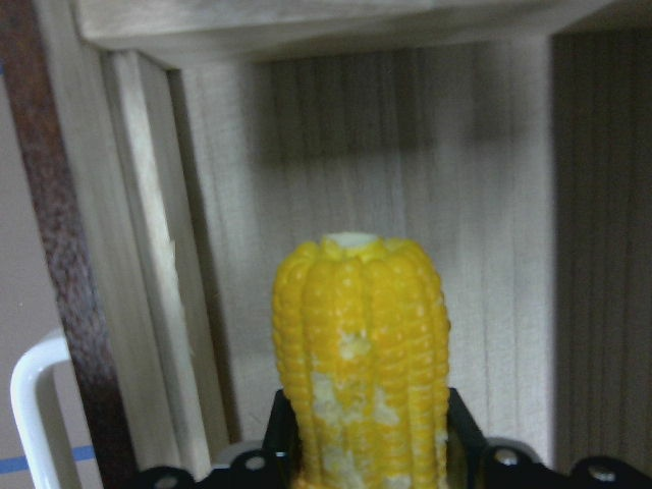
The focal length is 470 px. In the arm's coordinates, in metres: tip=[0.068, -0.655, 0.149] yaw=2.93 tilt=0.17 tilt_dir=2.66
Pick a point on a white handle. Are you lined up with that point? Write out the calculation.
White handle: pixel (35, 401)
Going straight down, the gripper lands at: (365, 415)
Error right in the picture ≈ -0.101 m
Error up in the picture ≈ 0.016 m
Picture right, in the arm's axes = (cos(yaw), sin(yaw)) = (cos(2.93), sin(2.93)) = (-0.978, 0.210)
Picture up, in the arm's axes = (-sin(yaw), cos(yaw)) = (-0.210, -0.978)
Move = error right × picture right + error up × picture up = -0.101 × (-0.978, 0.210) + 0.016 × (-0.210, -0.978) = (0.095, -0.037) m
New position = tip + move = (0.068, -0.655) + (0.095, -0.037) = (0.163, -0.692) m
Length of the move = √(0.095² + (-0.037)²) = 0.102 m
Lined up (within 0.02 m)? 0.102 ≥ 0.02, so no
